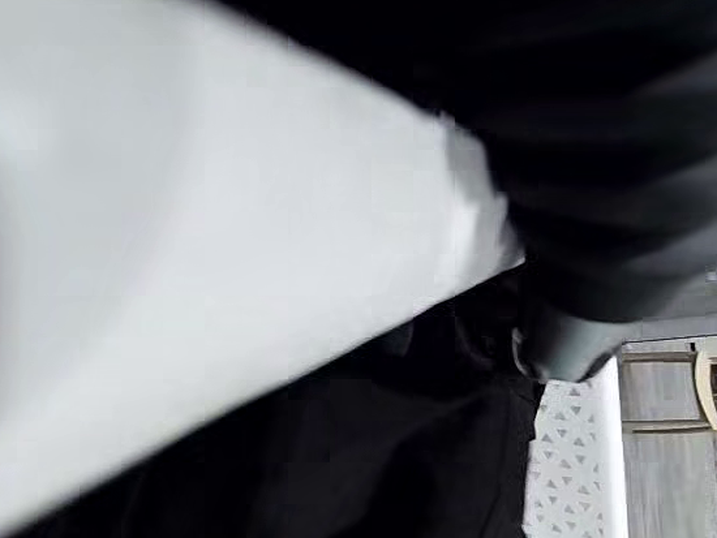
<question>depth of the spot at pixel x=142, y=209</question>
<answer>0.033 m.</answer>
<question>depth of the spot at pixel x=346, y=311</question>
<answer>0.069 m.</answer>
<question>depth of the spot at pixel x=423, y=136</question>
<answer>0.065 m.</answer>
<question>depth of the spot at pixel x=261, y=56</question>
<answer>0.037 m.</answer>
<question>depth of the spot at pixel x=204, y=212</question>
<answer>0.035 m.</answer>
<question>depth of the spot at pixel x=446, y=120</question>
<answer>0.067 m.</answer>
